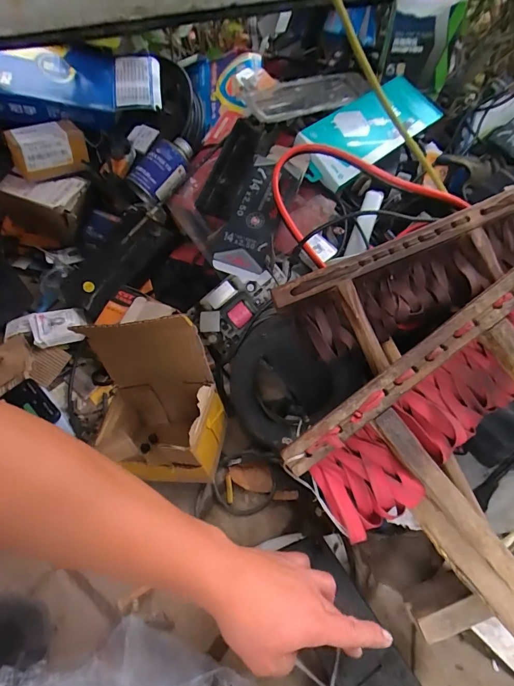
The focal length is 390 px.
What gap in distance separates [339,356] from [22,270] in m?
0.597

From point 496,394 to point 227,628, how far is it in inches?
13.06

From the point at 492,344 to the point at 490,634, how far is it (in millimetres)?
297

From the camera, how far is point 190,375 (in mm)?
476

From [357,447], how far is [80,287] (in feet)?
1.666

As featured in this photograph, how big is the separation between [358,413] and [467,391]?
130 mm

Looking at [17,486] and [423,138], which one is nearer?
[17,486]

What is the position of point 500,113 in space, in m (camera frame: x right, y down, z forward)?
(0.400, -0.375, 0.647)

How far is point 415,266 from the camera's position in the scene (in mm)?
454

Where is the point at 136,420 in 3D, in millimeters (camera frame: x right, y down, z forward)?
(-164, 105, 536)

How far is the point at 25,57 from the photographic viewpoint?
0.650m

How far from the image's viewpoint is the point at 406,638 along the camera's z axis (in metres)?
0.408

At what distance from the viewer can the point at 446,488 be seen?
354 millimetres

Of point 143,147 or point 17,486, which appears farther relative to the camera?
point 143,147

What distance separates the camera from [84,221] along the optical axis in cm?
70.5

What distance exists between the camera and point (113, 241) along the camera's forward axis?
26.61 inches

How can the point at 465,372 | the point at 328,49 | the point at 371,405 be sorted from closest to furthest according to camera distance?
1. the point at 371,405
2. the point at 465,372
3. the point at 328,49

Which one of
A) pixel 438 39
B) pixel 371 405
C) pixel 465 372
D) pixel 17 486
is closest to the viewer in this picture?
pixel 17 486

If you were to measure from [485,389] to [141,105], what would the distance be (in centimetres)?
68.7

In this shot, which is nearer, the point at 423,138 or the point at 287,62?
the point at 423,138

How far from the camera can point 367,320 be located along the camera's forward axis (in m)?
0.437

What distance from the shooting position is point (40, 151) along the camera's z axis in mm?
647

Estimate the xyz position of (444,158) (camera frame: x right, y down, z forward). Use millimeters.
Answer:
(304, -299, 639)
